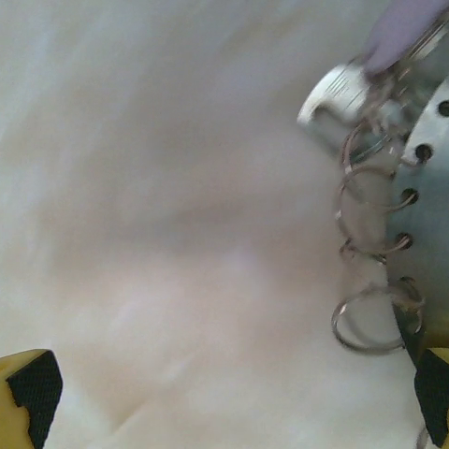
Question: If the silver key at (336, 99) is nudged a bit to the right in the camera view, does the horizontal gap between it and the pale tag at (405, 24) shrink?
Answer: yes

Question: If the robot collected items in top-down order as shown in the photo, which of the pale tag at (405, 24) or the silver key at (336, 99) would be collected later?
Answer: the silver key

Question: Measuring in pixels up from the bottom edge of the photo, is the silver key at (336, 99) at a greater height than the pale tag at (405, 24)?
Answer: no

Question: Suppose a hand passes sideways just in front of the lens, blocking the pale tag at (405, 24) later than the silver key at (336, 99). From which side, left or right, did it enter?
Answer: left

